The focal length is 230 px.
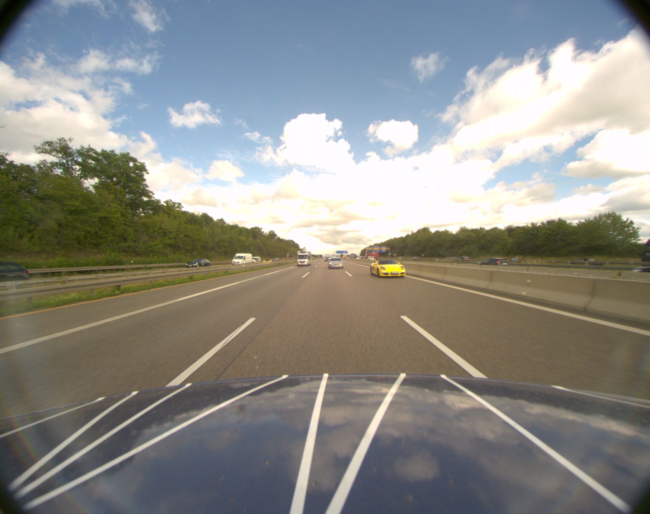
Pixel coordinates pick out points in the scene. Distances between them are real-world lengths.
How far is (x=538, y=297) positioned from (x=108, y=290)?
17290 millimetres

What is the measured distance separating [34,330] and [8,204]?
26508 mm

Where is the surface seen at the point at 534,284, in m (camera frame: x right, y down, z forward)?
(6.60, 0.79, 7.24)

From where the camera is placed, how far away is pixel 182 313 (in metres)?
7.27

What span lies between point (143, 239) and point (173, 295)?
3034 cm

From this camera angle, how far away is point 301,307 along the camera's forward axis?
7.58 meters

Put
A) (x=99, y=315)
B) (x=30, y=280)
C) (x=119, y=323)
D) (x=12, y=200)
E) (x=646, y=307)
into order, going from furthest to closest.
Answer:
1. (x=12, y=200)
2. (x=30, y=280)
3. (x=99, y=315)
4. (x=119, y=323)
5. (x=646, y=307)

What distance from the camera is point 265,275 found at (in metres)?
21.6

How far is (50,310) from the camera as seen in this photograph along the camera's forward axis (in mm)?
8128

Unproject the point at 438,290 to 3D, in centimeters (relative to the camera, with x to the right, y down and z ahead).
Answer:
(497, 138, 1010)

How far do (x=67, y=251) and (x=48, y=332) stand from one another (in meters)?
26.3

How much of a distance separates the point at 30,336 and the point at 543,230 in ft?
254

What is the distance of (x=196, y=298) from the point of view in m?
9.92

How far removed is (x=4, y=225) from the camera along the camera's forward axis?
19.8 metres

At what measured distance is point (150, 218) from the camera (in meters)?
37.4

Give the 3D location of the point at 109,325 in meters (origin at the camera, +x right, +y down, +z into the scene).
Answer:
(-5.80, 1.75, 6.10)

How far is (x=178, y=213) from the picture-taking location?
5800 cm

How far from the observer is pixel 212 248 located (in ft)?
183

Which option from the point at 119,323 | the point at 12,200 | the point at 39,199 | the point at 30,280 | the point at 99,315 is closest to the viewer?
the point at 119,323

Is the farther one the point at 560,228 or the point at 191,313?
the point at 560,228

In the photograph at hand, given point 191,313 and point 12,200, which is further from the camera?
point 12,200

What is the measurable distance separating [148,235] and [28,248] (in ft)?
53.8

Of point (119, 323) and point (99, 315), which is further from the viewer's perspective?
point (99, 315)
